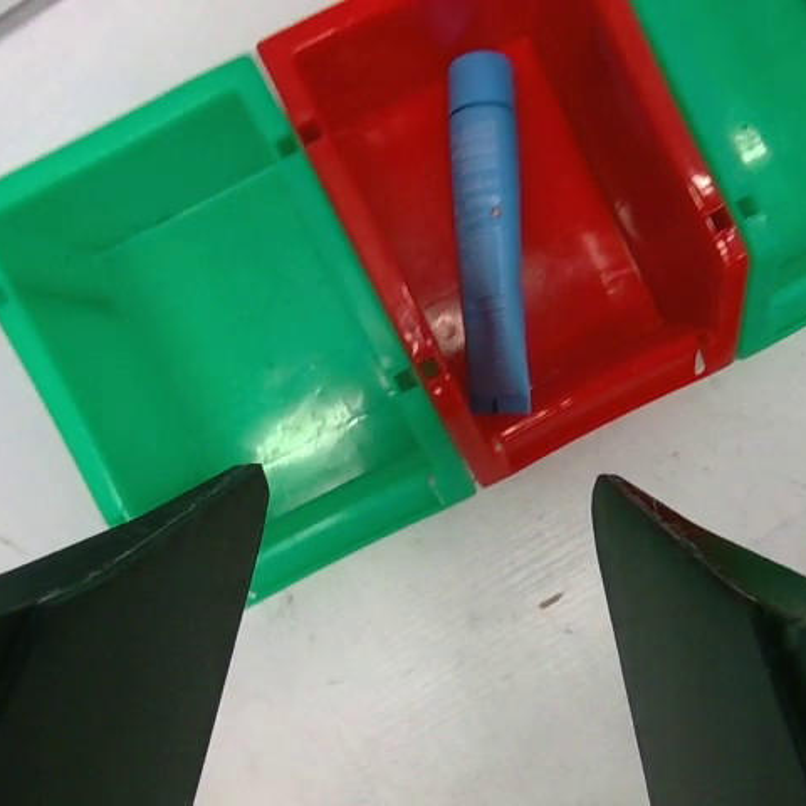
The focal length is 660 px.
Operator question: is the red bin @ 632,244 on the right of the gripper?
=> Yes
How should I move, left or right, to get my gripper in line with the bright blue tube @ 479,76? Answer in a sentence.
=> To reach the bright blue tube @ 479,76, the hand has to go right.
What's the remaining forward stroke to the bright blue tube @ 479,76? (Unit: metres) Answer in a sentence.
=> Looking down the gripper's axis, the fingertips are behind the bright blue tube @ 479,76 by 0.194 metres.
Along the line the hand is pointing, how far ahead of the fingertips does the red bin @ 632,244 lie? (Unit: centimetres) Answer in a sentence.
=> In the pointing direction, the distance still to close between the jaws and the red bin @ 632,244 is 16.1 centimetres.
